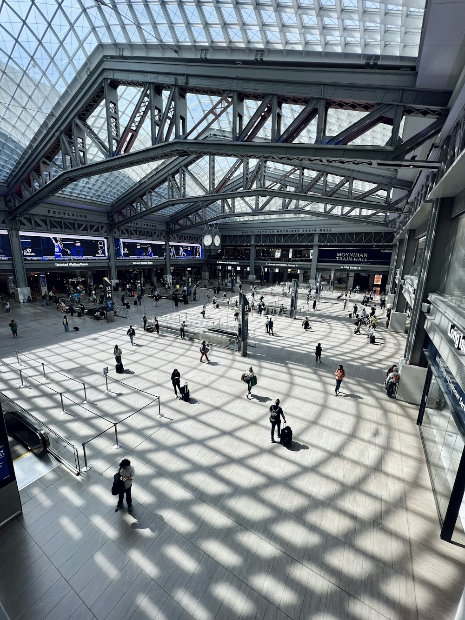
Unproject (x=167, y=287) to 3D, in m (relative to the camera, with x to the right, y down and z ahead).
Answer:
(-10.14, -3.46, 41.25)

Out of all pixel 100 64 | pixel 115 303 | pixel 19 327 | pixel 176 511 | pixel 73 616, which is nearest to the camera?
pixel 73 616

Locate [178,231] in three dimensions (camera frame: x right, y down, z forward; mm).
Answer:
(-9352, -13567, 45875)

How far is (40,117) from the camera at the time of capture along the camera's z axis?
686 inches

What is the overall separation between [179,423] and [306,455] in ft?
13.4

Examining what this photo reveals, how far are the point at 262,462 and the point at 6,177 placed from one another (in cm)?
3276

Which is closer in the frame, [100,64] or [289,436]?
[289,436]

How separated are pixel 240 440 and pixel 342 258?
43361mm

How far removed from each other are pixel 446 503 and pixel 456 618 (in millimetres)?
2897

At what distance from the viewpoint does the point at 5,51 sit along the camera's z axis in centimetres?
1417

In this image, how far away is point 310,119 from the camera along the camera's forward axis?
9.14 metres

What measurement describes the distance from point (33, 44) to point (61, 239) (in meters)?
20.8

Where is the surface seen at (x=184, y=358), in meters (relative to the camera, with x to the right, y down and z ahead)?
(-2.66, 2.70, 14.71)

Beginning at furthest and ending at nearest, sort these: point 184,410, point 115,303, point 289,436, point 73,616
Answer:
point 115,303
point 184,410
point 289,436
point 73,616

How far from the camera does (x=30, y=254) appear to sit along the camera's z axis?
2881cm

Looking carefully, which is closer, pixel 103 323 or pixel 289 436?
pixel 289 436

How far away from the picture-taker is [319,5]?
687cm

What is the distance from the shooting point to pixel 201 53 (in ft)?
31.5

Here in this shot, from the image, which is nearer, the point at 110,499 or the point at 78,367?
the point at 110,499

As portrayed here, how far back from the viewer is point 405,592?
4.44 metres

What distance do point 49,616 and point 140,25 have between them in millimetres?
16822

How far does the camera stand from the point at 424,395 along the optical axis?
9.30m

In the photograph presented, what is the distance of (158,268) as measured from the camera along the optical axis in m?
48.8
